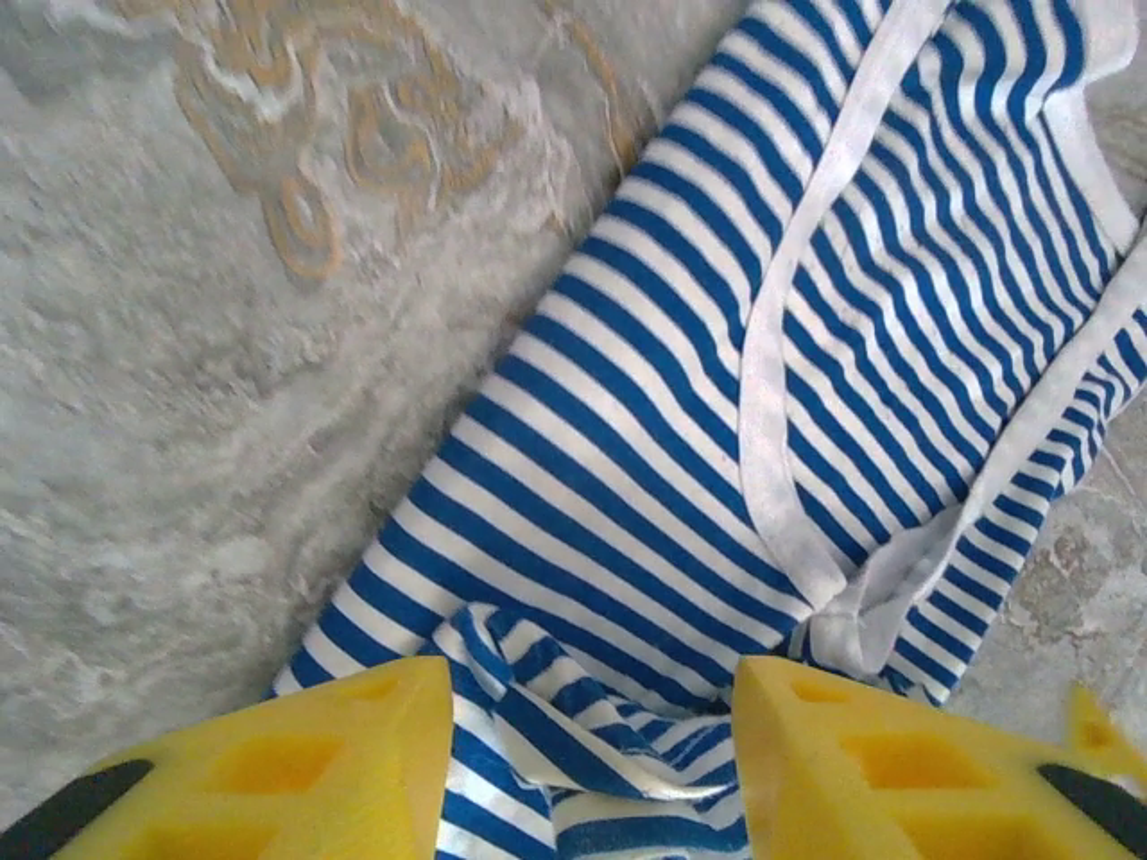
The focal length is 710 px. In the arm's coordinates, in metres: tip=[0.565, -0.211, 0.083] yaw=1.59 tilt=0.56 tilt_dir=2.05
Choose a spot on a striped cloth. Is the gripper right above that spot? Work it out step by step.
Striped cloth: at (791, 416)
Where the gripper would land: (467, 566)
Error right in the image ≈ 0.088 m
Error up in the image ≈ 0.020 m
Image right, in the arm's axes = (cos(yaw), sin(yaw)) = (cos(1.59), sin(1.59)) = (-0.019, 1.000)
Image up, in the arm's axes = (-sin(yaw), cos(yaw)) = (-1.000, -0.019)
Move = error right × image right + error up × image up = 0.088 × (-0.019, 1.000) + 0.020 × (-1.000, -0.019) = (-0.022, 0.088) m
New position = tip + move = (0.565, -0.211) + (-0.022, 0.088) = (0.543, -0.123) m
Distance to move = √((-0.022)² + 0.088²) = 0.091 m
Lined up (within 0.02 m)? 0.091 ≥ 0.02, so no
